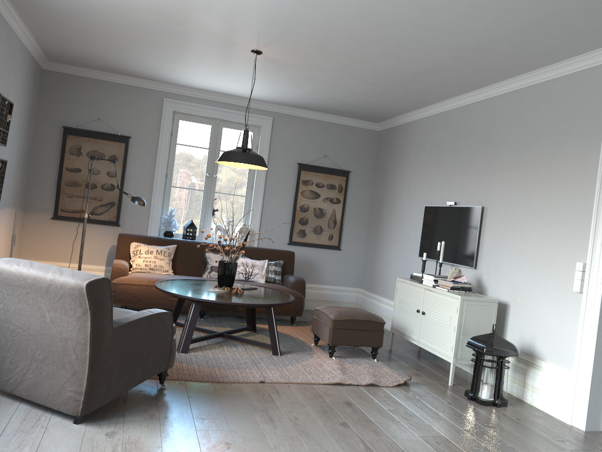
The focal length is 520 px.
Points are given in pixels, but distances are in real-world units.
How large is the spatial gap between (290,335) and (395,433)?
2.40m

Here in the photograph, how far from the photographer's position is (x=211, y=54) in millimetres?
5137

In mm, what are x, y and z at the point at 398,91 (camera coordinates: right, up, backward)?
(1055, 1420, -5652)

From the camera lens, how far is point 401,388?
4.14 metres

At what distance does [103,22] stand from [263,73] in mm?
1677

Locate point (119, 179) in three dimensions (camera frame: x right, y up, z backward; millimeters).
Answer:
(-2273, 534, -6512)

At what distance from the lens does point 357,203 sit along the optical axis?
750 cm

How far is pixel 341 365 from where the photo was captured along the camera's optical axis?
4513 millimetres

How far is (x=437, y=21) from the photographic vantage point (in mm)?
3697

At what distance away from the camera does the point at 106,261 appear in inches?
258

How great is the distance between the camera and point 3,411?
9.24ft

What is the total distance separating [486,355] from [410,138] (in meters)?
3.37

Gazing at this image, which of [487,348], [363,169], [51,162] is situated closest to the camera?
[487,348]

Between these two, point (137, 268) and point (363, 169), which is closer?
point (137, 268)

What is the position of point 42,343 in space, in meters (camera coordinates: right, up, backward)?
(-1.43, -0.67, -2.88)

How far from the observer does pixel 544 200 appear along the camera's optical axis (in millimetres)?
4289

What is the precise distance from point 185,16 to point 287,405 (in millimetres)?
3076

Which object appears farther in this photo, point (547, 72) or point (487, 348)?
point (547, 72)

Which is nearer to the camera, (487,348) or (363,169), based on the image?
(487,348)

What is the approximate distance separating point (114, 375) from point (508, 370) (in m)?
2.89

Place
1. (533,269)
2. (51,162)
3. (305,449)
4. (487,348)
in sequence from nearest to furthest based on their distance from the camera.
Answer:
(305,449)
(487,348)
(533,269)
(51,162)

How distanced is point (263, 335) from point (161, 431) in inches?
100

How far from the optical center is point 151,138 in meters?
6.64
